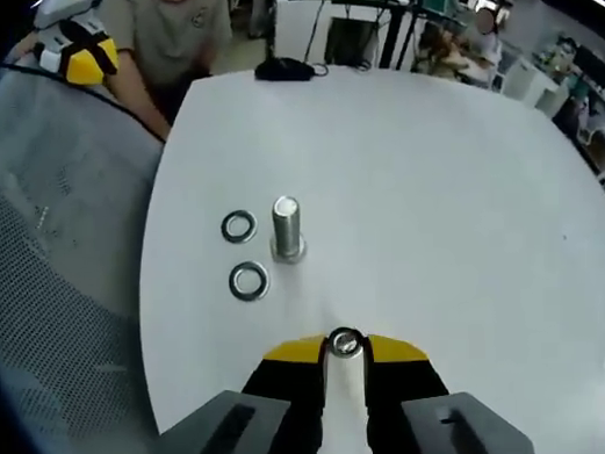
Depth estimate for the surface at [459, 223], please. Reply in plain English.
The surface at [459, 223] has a depth from the camera of 24.4 cm.
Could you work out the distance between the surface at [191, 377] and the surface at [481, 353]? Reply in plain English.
The segment joining the surface at [191, 377] and the surface at [481, 353] has a length of 26.5 cm.
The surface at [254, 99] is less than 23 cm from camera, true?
no
